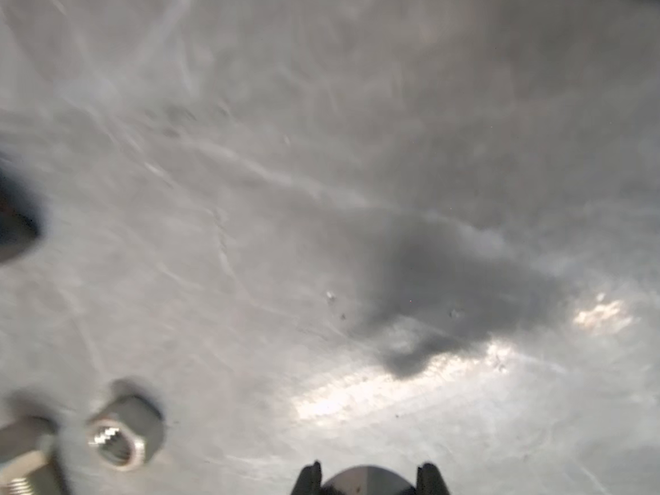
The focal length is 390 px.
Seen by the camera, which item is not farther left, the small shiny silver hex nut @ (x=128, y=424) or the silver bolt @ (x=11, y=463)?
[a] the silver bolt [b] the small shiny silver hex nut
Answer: b
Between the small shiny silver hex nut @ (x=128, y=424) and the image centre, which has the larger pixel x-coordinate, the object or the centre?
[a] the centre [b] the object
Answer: a
